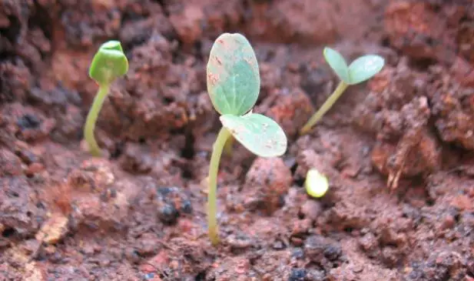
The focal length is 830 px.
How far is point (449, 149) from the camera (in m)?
0.275
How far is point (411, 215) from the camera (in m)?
0.263
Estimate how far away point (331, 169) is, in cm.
28.1
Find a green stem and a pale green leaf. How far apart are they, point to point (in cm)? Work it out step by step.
Green stem: pixel (213, 184), depth ≈ 24.9 cm
Pale green leaf: pixel (233, 75), depth ≈ 24.3 cm
Gap across the image ≈ 3.3 cm
Depth gap = 24.9 - 24.3 = 0.6 cm
Straight-line distance = √(gap across the image² + depth gap²) = √(3.3² + 0.6²) = 3.4 cm
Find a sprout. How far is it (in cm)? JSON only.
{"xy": [237, 110], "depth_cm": 24.3}
